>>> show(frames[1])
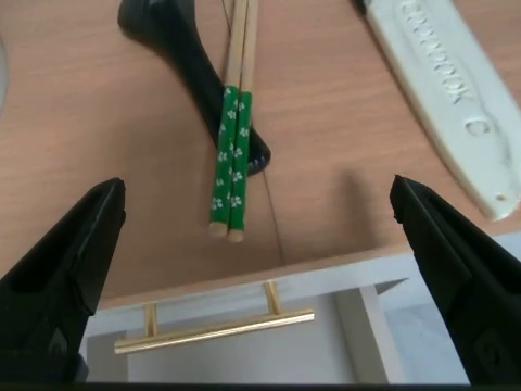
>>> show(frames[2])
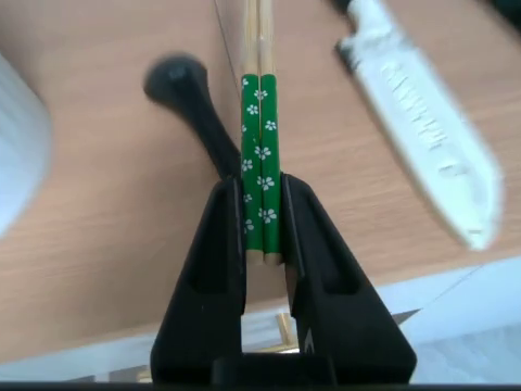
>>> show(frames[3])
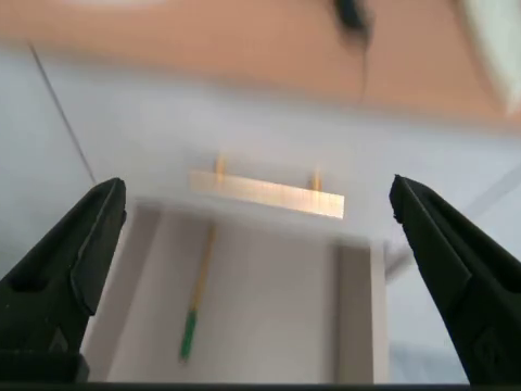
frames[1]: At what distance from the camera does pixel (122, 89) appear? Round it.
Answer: 8 inches
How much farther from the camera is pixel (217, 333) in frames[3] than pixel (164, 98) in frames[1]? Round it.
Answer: 14 inches
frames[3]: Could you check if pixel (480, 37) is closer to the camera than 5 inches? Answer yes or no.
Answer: no
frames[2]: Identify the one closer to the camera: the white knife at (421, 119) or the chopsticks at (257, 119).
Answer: the chopsticks
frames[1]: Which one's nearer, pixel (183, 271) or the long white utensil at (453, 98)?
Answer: pixel (183, 271)
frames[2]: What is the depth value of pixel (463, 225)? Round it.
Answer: 7 inches
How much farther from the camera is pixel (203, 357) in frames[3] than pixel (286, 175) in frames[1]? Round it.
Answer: 14 inches
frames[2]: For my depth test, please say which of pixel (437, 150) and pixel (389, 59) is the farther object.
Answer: pixel (389, 59)
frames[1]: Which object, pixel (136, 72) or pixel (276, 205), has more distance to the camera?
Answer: pixel (136, 72)
